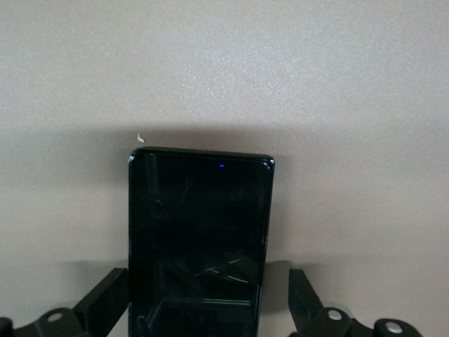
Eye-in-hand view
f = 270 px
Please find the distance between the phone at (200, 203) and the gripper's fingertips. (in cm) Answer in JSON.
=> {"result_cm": 5.7}
